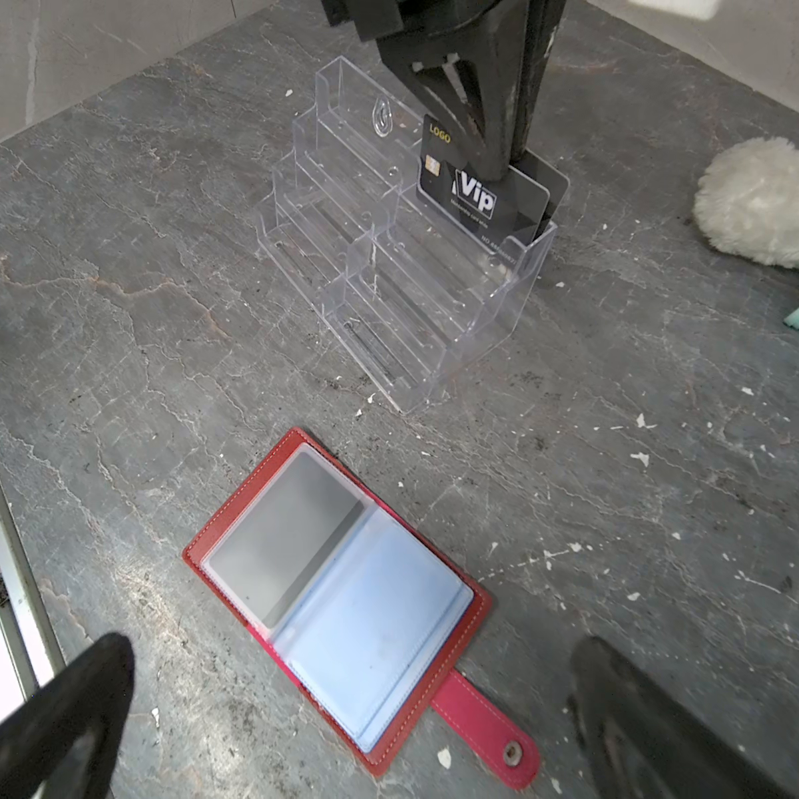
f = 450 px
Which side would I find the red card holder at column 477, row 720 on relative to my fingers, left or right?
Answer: right
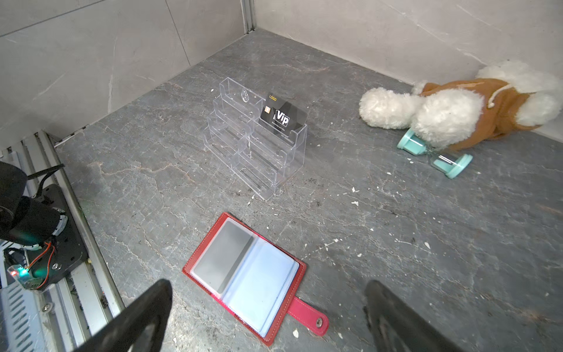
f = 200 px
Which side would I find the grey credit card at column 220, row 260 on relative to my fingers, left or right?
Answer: left
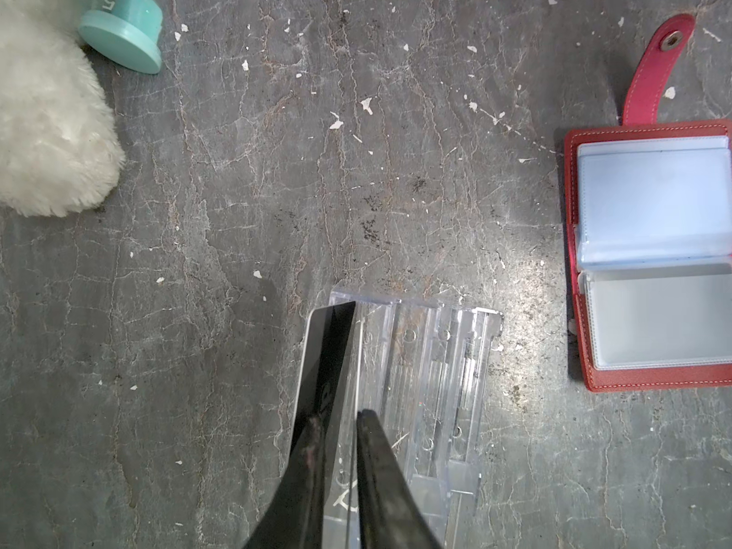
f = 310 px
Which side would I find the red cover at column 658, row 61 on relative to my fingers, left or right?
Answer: right
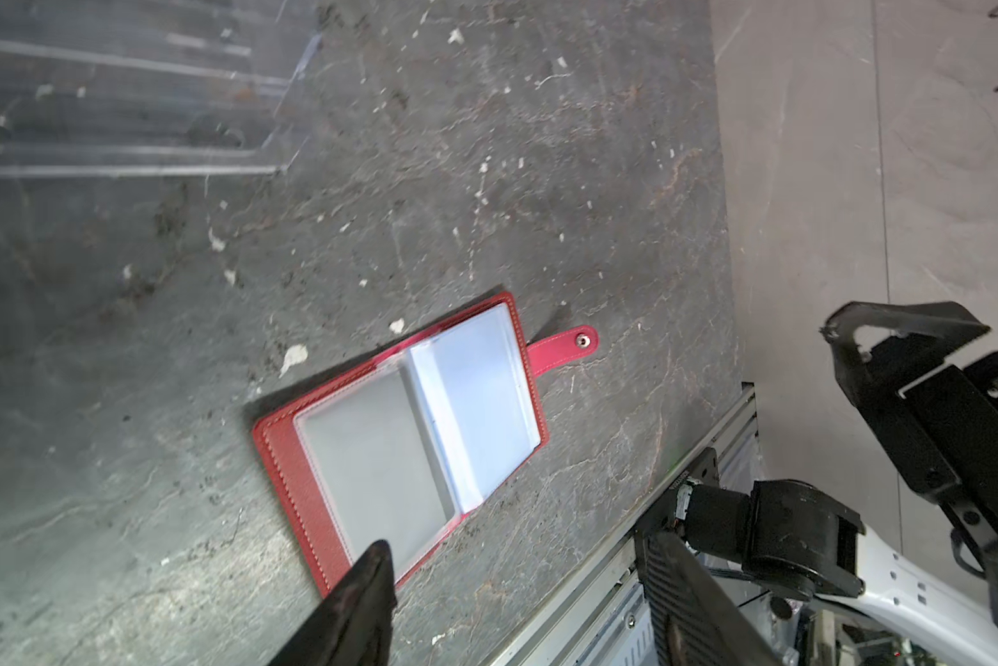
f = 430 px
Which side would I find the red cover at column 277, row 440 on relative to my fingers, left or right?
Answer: left
